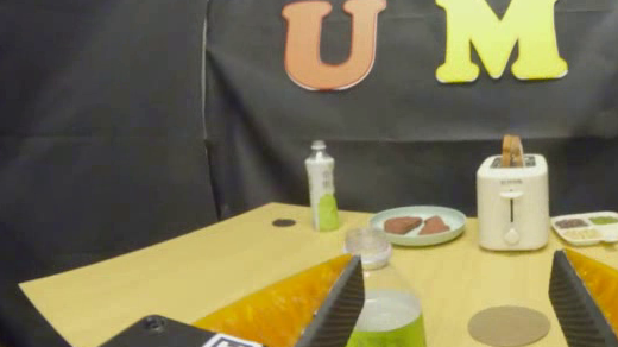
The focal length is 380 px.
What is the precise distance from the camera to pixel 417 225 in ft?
2.487

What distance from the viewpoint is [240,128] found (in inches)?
45.33

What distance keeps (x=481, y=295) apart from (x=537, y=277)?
99mm

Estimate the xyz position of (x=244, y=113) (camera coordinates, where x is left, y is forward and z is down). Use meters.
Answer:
(0.198, 1.116, -0.189)

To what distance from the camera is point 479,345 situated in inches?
13.40

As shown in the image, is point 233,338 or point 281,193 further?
point 281,193

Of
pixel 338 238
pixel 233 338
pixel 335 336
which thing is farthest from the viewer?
pixel 338 238

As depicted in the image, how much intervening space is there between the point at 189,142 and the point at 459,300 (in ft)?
2.986

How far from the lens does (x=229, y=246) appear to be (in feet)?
2.365

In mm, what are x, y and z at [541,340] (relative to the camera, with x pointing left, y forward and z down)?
(-215, 317, 220)

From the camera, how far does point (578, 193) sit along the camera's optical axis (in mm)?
754

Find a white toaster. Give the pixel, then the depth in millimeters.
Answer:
[512,202], 550 millimeters

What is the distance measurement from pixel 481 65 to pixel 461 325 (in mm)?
714

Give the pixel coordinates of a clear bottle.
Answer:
(388,336)

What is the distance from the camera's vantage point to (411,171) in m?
0.943

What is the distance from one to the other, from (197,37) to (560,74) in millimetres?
1047

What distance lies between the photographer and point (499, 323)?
370 mm

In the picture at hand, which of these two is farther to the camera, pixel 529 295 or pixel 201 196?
pixel 201 196

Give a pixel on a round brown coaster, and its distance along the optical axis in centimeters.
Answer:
(509, 326), 36.0 centimeters

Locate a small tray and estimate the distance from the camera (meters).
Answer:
(596, 227), 0.546 meters

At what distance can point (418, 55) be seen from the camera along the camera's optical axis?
89.5 centimetres
